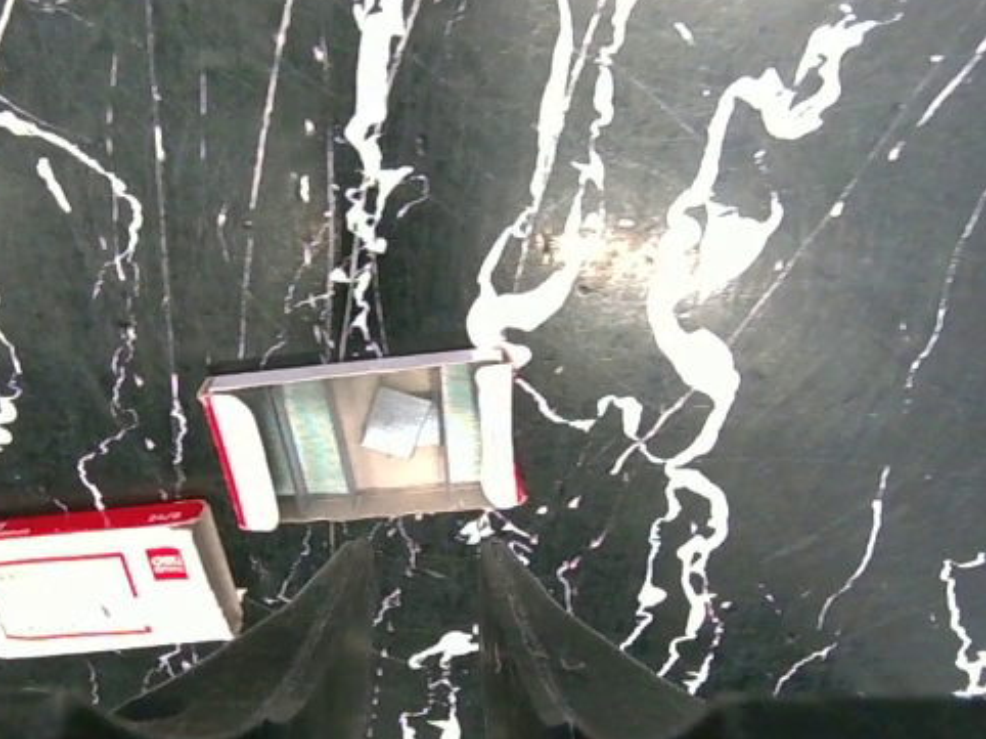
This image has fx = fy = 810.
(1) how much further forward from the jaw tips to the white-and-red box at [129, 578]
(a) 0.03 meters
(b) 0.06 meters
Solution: a
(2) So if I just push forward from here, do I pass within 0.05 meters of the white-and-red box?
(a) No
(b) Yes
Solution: a
